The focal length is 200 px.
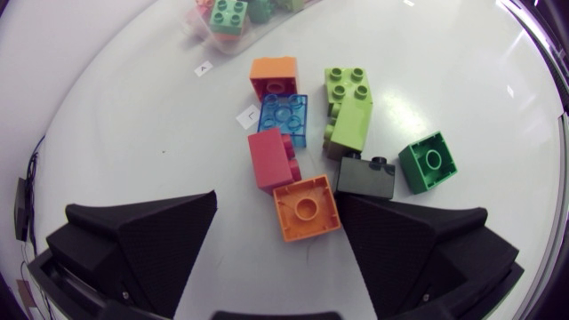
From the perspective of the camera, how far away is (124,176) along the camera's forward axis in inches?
6.30

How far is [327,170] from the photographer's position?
131mm

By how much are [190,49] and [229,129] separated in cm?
13.3

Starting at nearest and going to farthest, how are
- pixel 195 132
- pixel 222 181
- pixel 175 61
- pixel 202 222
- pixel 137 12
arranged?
pixel 202 222, pixel 222 181, pixel 195 132, pixel 175 61, pixel 137 12

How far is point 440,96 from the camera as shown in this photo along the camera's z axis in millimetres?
134

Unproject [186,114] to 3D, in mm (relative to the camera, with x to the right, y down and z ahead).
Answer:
(-82, -28, 170)

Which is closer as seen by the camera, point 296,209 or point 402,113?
point 296,209

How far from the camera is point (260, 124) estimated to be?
0.428 feet

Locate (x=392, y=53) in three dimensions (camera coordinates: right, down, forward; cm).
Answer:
(11.3, -8.9, 15.8)

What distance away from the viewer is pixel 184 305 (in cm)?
10.9

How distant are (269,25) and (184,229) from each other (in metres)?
0.196

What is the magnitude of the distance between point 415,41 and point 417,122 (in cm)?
10.8

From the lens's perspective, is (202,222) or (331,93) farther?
(331,93)

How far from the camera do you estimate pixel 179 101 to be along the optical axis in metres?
0.178

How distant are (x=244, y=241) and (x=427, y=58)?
0.236m

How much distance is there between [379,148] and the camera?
130 millimetres

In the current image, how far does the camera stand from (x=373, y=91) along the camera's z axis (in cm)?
14.7

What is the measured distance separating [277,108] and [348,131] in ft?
0.164

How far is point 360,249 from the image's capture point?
0.076 m

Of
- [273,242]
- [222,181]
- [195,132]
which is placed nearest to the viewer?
[273,242]

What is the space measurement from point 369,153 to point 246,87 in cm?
11.3

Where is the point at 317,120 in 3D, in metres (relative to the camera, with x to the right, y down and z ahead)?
(0.031, -0.018, 0.146)

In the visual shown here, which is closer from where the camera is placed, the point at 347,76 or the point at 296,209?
the point at 296,209
